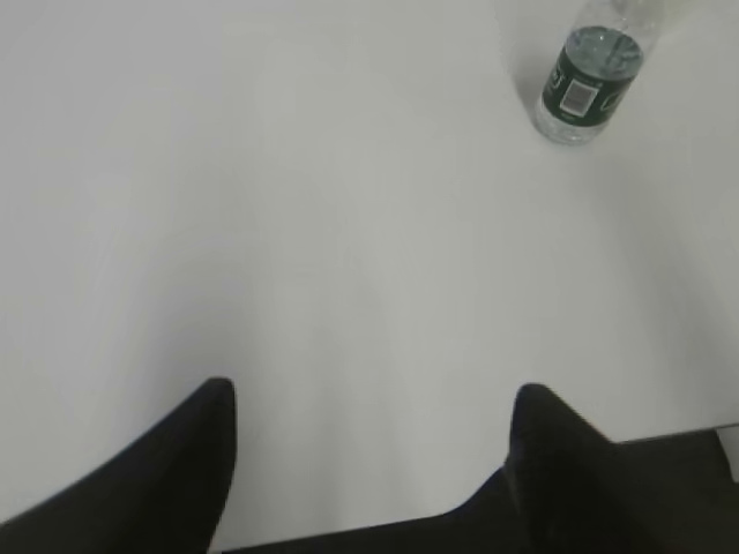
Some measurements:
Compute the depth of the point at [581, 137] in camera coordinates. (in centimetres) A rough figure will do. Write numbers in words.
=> Forty-seven centimetres
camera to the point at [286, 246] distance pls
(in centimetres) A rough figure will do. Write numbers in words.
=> Forty-two centimetres
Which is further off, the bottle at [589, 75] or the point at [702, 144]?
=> The point at [702, 144]
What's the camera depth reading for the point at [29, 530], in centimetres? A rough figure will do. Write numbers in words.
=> Seven centimetres
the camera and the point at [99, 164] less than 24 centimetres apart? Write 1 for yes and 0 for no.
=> 0
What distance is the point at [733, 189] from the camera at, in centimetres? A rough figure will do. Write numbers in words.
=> Forty-seven centimetres
